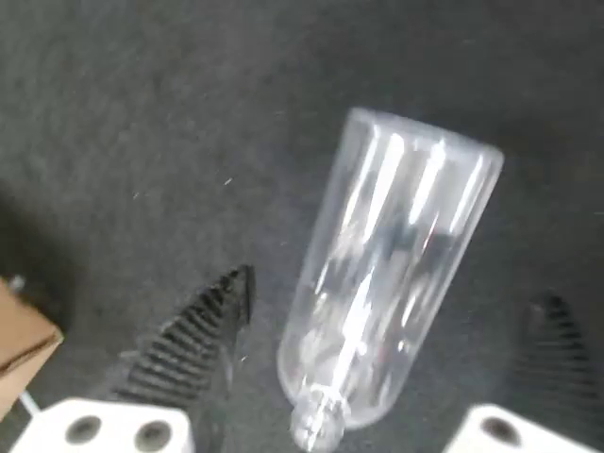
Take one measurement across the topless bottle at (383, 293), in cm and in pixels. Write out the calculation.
Physical size ≈ 5.4 cm
Opposite edges: (302, 269), (437, 309)
Apparent size = √((437 - 302)² + (309 - 269)²) = 141 px
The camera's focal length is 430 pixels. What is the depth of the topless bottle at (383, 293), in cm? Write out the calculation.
Distance from the camera = focal length · physical size / apparent size = 430 · 5.4 / 141 = 16.5 cm
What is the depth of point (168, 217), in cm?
18.0
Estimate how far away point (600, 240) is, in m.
0.15
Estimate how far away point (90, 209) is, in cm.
18.6
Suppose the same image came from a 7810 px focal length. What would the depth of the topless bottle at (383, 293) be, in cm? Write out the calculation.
Distance from the camera = focal length · physical size / apparent size = 7810 · 5.4 / 141 = 299.1 cm
